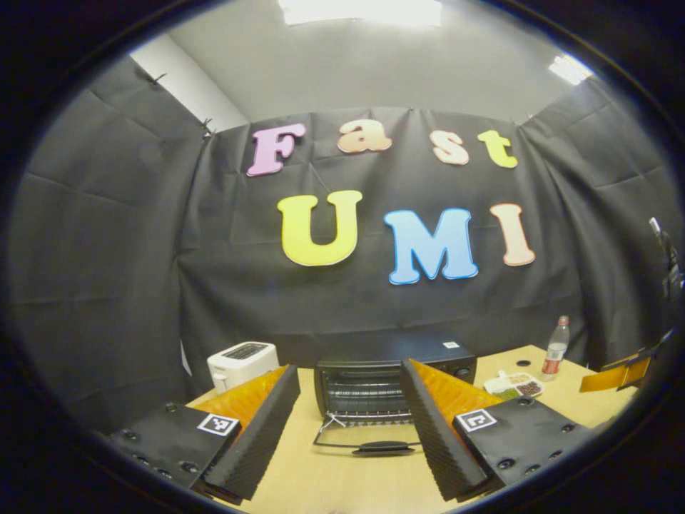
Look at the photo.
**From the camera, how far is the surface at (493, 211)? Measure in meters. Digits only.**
0.879

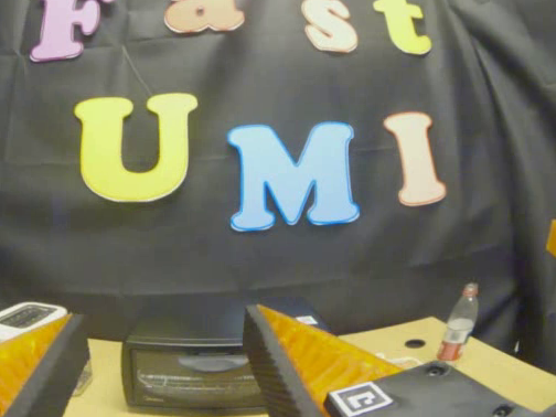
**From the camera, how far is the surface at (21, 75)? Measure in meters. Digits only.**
0.841

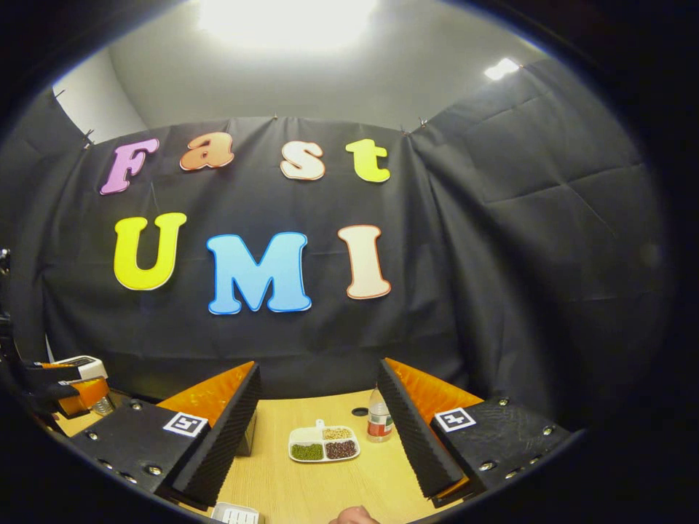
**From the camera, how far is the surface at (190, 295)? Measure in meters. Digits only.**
0.629

